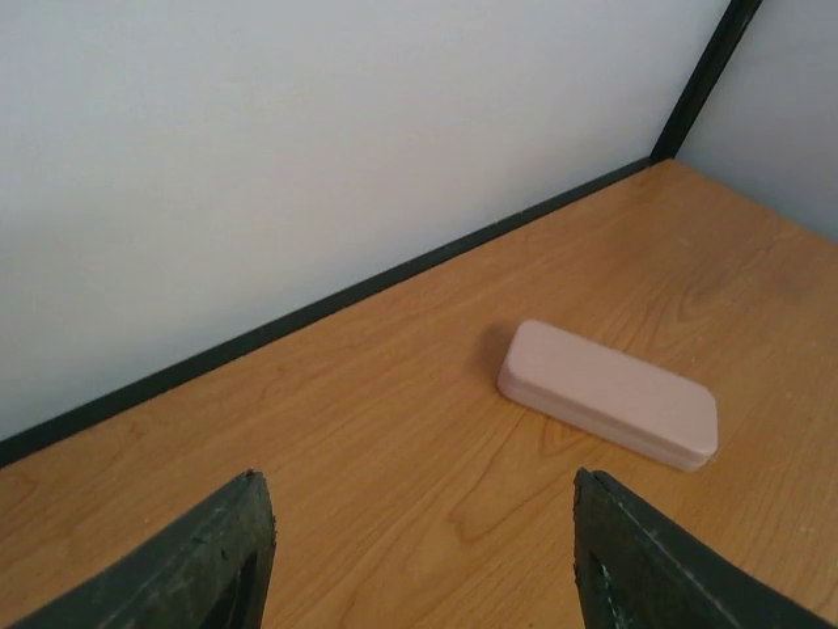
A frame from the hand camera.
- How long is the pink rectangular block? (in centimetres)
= 16.2
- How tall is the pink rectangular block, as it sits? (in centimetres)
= 3.1
